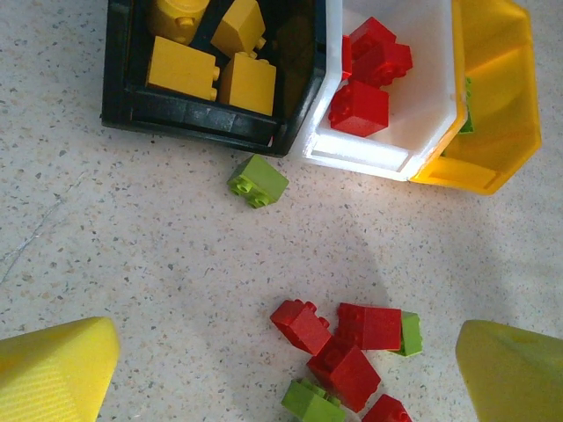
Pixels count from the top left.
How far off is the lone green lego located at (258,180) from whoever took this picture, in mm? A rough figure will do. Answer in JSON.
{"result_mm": 232}

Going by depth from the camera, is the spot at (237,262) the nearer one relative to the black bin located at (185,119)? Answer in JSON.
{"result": false}

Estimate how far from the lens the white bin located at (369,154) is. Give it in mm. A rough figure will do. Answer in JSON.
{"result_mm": 270}

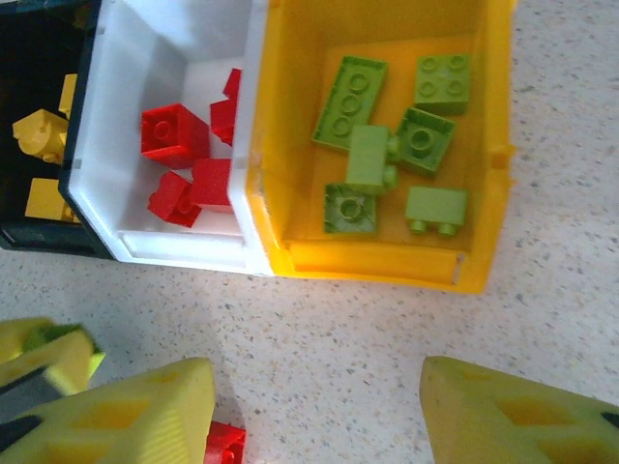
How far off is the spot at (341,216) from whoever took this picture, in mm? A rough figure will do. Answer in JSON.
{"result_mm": 231}

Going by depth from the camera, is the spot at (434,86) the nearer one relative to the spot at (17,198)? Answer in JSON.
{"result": true}

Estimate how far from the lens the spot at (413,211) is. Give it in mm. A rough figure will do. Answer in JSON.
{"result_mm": 209}

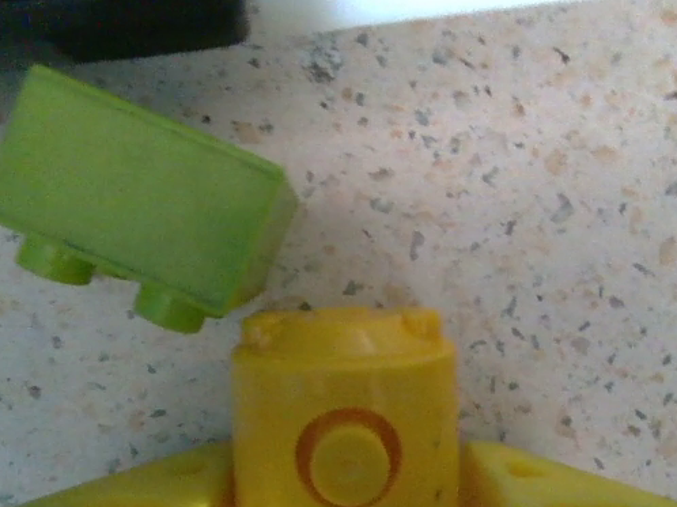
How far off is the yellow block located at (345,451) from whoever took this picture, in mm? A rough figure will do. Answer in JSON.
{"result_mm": 64}

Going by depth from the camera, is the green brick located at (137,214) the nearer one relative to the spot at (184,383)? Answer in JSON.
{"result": true}

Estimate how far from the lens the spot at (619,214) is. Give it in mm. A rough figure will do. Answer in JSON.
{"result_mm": 95}

